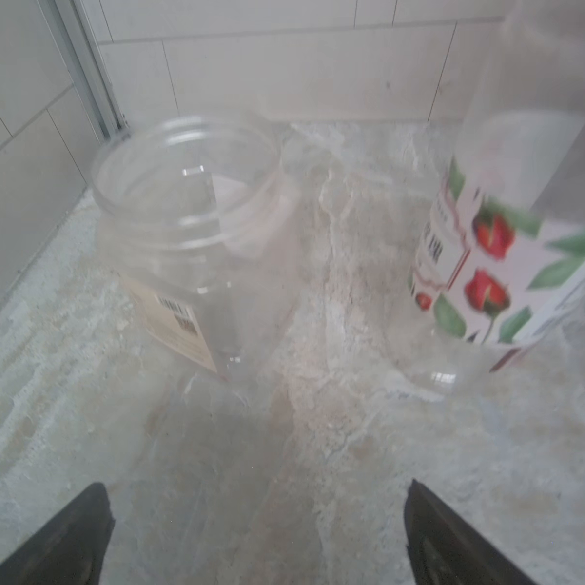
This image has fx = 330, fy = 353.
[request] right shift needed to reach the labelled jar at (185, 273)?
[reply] no
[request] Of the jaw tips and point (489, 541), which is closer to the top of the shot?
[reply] the jaw tips
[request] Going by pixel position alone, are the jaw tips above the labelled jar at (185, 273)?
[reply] no
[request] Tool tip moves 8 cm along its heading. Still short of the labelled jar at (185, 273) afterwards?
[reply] no
